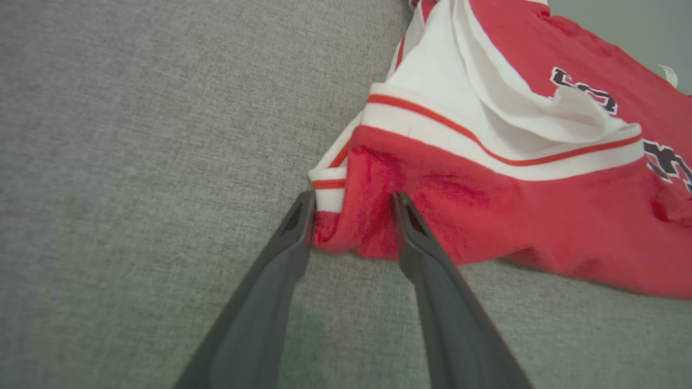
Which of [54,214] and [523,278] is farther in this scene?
[523,278]

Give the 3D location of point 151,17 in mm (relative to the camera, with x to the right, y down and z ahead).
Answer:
(-90, -78, 117)

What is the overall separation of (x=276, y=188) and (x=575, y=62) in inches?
10.47

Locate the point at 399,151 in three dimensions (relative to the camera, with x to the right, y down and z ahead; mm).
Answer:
(21, -13, 102)

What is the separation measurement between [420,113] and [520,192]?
0.215 ft

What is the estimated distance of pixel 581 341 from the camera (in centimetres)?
11.6

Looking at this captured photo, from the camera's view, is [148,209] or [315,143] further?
[315,143]

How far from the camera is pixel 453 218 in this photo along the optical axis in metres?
0.110

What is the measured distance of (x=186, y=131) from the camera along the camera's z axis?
0.101m

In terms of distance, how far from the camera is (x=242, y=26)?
12.8cm

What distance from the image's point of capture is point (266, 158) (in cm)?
10.6

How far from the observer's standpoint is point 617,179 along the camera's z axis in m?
0.145

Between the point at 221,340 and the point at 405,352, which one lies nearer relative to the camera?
the point at 221,340

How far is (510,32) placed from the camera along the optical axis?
7.80 inches

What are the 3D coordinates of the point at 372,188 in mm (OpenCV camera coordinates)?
(11, 1, 105)

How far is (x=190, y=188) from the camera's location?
0.094m

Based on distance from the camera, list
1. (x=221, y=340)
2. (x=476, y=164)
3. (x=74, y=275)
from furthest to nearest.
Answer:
(x=476, y=164)
(x=74, y=275)
(x=221, y=340)

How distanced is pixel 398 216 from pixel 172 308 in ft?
0.256

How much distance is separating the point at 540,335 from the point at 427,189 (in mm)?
82

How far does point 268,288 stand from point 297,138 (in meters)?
0.065

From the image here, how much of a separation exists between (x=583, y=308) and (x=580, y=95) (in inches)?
4.20

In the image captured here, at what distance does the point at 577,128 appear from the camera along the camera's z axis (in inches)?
5.30

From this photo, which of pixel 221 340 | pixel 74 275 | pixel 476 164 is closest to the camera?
pixel 221 340
